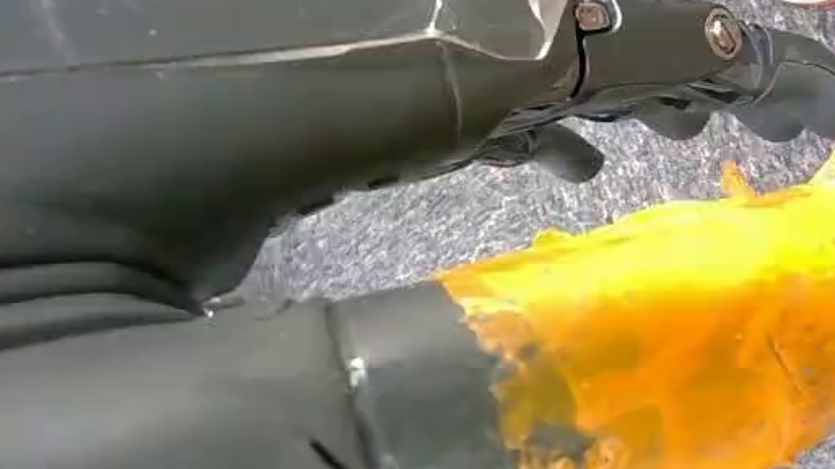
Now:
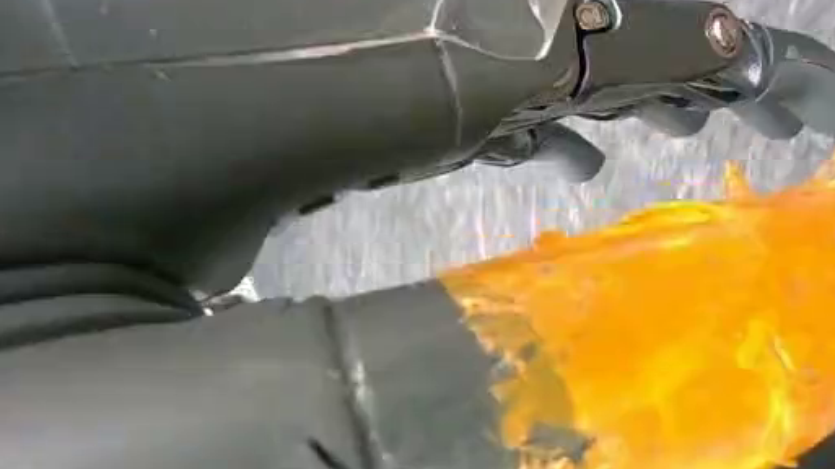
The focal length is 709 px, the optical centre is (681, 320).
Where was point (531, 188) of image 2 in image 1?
hidden
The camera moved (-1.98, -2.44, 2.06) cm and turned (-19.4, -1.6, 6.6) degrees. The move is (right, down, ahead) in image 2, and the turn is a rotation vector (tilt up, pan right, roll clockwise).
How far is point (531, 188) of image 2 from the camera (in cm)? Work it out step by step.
Same point in image 1: hidden, so can't triangulate
Depth by eye ≈ 78.0 cm
